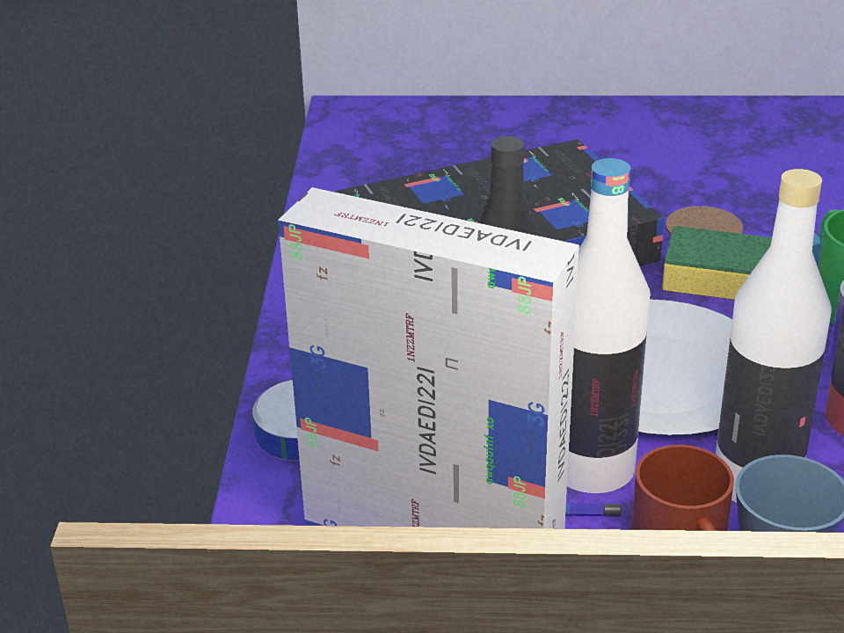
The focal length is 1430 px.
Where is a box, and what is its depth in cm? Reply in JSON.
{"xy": [427, 367], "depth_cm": 105.3}
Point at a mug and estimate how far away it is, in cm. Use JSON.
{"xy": [832, 256], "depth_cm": 141.7}
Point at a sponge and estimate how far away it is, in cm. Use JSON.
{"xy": [710, 261], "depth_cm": 147.5}
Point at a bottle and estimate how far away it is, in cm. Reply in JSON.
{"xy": [607, 341], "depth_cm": 115.1}
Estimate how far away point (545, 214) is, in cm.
153.0
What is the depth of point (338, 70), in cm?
188.7
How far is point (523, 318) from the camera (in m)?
0.991
